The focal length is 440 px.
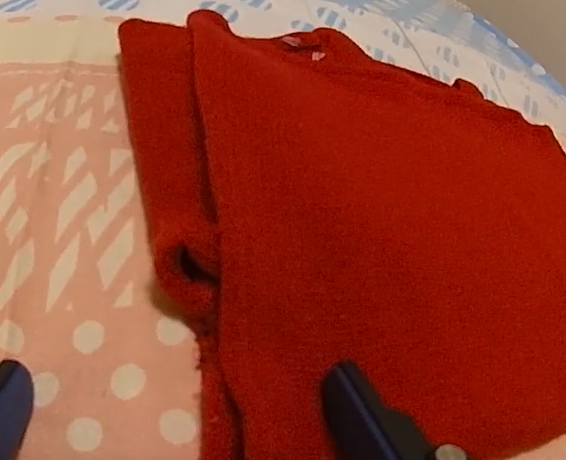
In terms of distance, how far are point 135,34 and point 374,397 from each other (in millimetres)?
193

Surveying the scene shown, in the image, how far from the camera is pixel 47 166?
149 mm

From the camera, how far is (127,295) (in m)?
0.123

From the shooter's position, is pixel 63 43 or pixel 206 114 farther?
pixel 63 43

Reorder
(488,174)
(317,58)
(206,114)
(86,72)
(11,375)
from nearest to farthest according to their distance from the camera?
(11,375) → (206,114) → (86,72) → (488,174) → (317,58)

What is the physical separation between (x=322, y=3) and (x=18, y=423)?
1.372ft

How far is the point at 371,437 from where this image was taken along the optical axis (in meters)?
0.085

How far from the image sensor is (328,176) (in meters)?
0.159

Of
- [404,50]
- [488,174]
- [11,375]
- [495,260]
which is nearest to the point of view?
[11,375]

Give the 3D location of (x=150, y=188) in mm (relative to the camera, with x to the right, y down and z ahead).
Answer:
(-44, -14, 143)

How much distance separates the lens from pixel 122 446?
0.092 metres

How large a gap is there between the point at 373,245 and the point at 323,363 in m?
0.047

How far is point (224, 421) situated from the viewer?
0.329 ft

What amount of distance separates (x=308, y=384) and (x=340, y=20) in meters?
0.357

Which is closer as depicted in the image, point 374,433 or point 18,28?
point 374,433

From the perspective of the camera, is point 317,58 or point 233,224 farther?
point 317,58

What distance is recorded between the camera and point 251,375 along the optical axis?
0.105 metres

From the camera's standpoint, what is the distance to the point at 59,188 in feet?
0.469

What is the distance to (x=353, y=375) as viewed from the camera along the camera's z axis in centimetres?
10.2

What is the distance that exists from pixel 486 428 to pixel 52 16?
31.6 cm

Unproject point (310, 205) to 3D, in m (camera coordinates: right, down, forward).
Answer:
(0.009, -0.008, 0.144)

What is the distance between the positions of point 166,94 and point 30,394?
0.129 m

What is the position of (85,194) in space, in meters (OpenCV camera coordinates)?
(-0.070, -0.013, 0.145)
